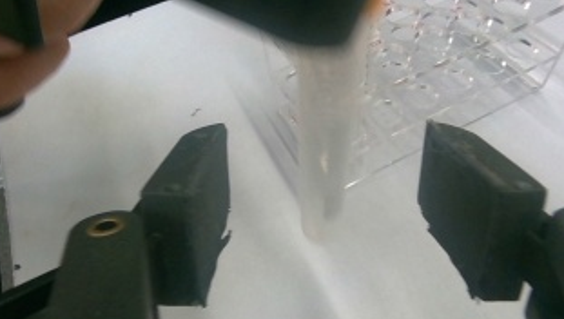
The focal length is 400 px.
From the lens, the spot at pixel (0, 95) is about 12.7 cm away.
In this image, the depth of the spot at pixel (410, 265) is roughly 19.2 cm.
Measured from the camera, the spot at pixel (544, 133) is 22.6 cm away.
